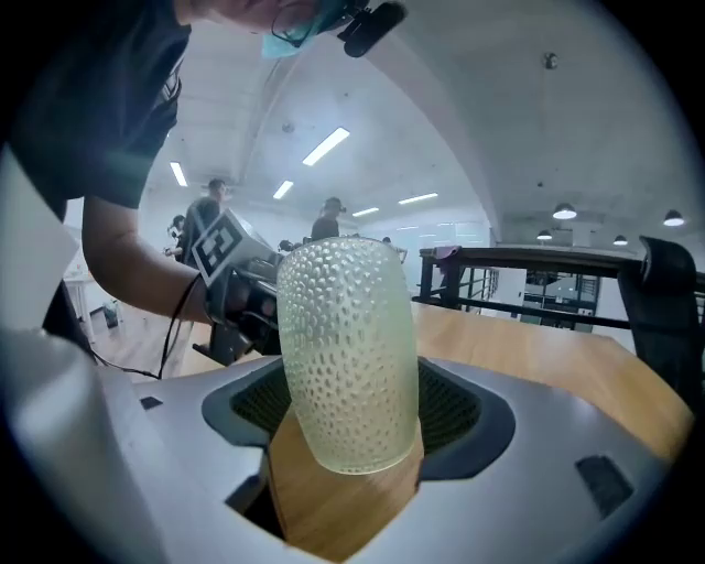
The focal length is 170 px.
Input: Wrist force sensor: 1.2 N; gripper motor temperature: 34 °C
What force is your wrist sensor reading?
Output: My wrist force sensor reads 1.2 N.
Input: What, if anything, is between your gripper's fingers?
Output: A translucent, textured cup
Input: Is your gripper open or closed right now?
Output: It is partly open, with its fingers apart on either side of an object.
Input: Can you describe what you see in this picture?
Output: A translucent, bumpy-textured cup stands between dark gripper fingers over a wooden surface, with a person in a face mask leaning in at the left and other people in a bright white room behind.
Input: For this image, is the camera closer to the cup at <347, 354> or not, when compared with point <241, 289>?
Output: Yep.
